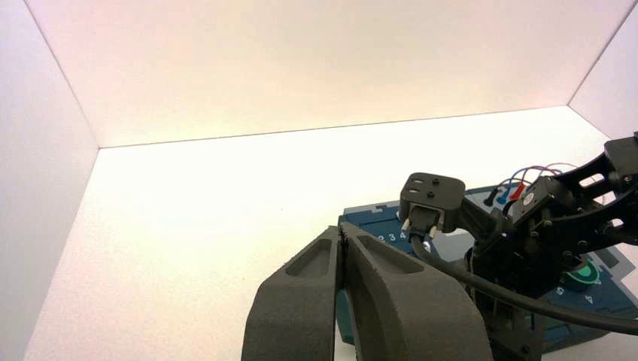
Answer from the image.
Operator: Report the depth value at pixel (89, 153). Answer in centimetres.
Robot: 59.8 cm
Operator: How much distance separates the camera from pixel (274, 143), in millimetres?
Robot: 669 mm
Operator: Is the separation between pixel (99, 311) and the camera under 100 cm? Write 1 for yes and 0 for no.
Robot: 1
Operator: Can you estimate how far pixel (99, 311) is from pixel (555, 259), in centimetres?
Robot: 51.6 cm
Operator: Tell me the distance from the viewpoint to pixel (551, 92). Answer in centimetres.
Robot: 74.1 cm
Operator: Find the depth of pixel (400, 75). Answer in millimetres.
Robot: 645 mm
